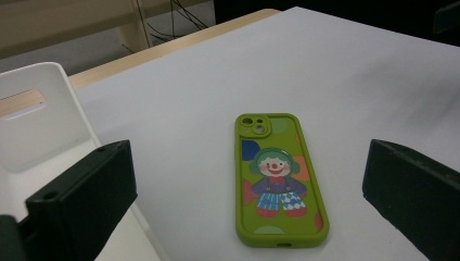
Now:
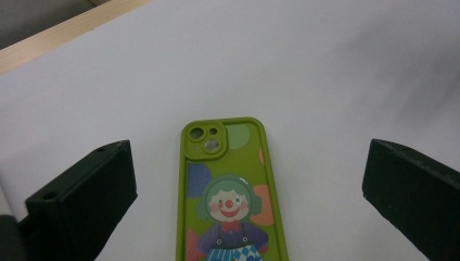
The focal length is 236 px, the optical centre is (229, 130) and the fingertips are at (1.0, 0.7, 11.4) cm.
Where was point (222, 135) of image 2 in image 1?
[266, 123]
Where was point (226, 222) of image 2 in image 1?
[273, 177]
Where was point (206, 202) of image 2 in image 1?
[257, 164]
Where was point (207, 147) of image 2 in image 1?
[256, 130]
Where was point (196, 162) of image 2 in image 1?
[248, 139]
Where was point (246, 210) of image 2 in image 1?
[288, 170]
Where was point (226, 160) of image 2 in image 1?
[270, 139]
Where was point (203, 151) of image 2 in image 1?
[253, 132]
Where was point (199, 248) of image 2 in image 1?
[253, 192]
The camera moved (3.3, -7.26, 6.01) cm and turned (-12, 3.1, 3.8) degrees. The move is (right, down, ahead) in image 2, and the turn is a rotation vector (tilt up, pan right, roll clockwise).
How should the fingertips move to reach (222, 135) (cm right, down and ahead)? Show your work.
In image 1: (266, 123)
Lens distortion: small
Corrected for the turn = (266, 123) rotated by (12, -3.1, -3.8) degrees = (252, 71)
Parallax in y = 71 - 135 = -64 px
Pixels from centre = 71 - 130 = -59 px
Depth = (focal length * move down - pixels from centre * move ahead) / parallax = (236 * (-7.26) - (-59) * 6.01) / (-64) = (-1713.36 - (-354.59)) / (-64) = -1358.77 / (-64) = 21.2 cm
Right of the camera = (x - centre x) * depth / focal length = (222 - 229) * 21.2 / 236 = -0.6 cm
Down from the camera = (y - centre y) * depth / focal length = (135 - 130) * 21.2 / 236 = 0.4 cm
Offset = (right, down, depth) - fingertips = (-0.6, 0.4, 21.2) - (1.0, 0.7, 11.4) = (-1.6, -0.3, 9.8) cm
Is that point where the fingertips would close? no
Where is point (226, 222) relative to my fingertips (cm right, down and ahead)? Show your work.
In image 1: (273, 177)
Lens distortion: small
Corrected for the turn = (273, 177) rotated by (12, -3.1, -3.8) degrees = (261, 124)
Parallax in y = 124 - 222 = -98 px
Pixels from centre = 124 - 130 = -6 px
Depth = (focal length * move down - pixels from centre * move ahead) / parallax = (236 * (-7.26) - (-6) * 6.01) / (-98) = (-1713.36 - (-36.06)) / (-98) = -1677.3 / (-98) = 17.1 cm
Right of the camera = (x - centre x) * depth / focal length = (226 - 229) * 17.1 / 236 = -0.2 cm
Down from the camera = (y - centre y) * depth / focal length = (222 - 130) * 17.1 / 236 = 6.7 cm
Offset = (right, down, depth) - fingertips = (-0.2, 6.7, 17.1) - (1.0, 0.7, 11.4) = (-1.2, 6.0, 5.7) cm
Is that point where the fingertips would close? no
